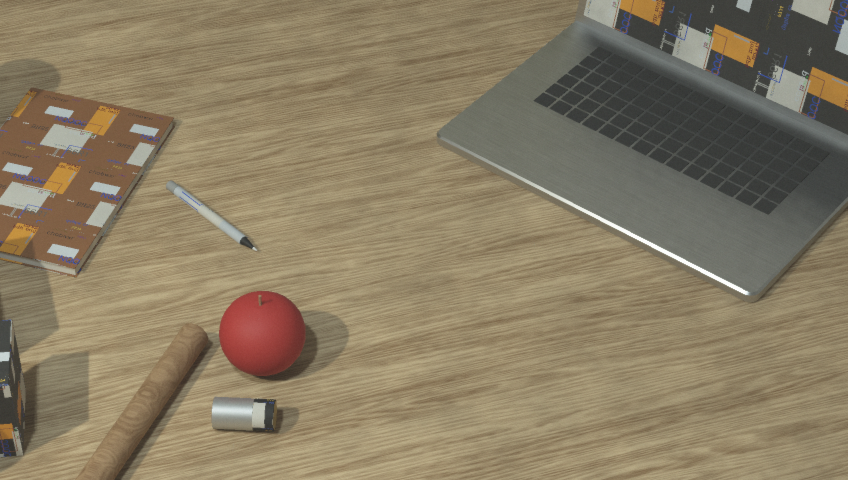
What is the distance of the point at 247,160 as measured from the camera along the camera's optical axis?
1815 millimetres

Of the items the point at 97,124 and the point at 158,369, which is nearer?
the point at 158,369

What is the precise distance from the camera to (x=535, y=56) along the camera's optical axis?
75.51 inches

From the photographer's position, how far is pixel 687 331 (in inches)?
65.07

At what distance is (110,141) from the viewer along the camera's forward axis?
1.816 m

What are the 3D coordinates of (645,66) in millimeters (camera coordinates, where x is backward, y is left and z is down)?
(-1907, -219, -172)

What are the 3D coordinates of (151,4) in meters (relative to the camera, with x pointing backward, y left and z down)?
(-1.999, 0.283, -0.244)

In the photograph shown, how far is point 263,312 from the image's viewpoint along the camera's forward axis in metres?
1.573

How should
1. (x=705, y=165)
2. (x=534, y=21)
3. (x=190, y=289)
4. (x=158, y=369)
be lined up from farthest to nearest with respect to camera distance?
(x=534, y=21)
(x=705, y=165)
(x=190, y=289)
(x=158, y=369)

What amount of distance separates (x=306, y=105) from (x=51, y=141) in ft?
0.812

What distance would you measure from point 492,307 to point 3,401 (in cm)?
42.9

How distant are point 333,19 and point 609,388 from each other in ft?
1.877

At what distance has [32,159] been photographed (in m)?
1.796

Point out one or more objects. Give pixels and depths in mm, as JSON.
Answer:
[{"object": "pen", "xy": [209, 214], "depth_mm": 1746}, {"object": "book", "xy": [69, 175], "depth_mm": 1780}]

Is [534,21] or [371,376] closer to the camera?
[371,376]

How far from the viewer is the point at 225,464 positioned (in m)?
1.539

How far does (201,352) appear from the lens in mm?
1630

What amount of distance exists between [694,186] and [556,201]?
5.07 inches
